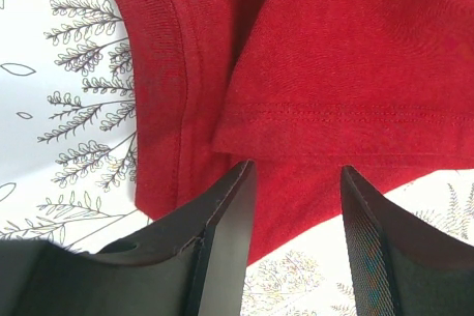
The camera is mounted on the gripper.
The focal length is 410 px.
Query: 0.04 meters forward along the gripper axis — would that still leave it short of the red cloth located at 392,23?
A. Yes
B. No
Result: A.
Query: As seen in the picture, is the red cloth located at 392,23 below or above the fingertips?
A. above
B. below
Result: A.
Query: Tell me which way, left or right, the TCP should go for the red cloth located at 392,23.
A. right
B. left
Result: A.
